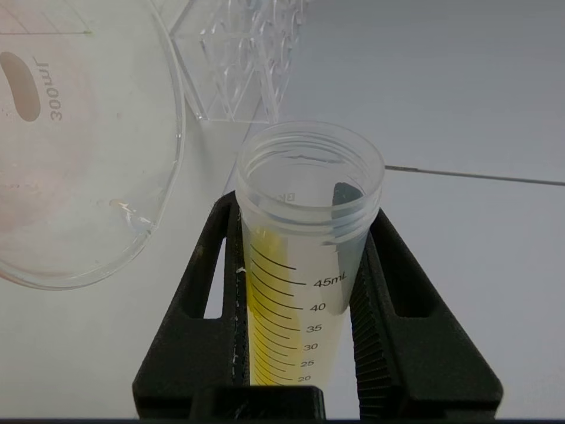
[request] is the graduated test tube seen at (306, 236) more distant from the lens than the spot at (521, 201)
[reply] no
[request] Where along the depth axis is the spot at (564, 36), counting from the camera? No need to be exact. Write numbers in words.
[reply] forty-seven centimetres
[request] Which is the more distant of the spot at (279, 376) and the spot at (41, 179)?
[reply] the spot at (41, 179)
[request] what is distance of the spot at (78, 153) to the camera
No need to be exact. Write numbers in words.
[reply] twenty-two centimetres
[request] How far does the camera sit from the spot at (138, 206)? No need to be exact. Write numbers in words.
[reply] twenty-eight centimetres
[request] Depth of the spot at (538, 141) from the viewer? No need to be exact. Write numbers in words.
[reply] thirty-nine centimetres
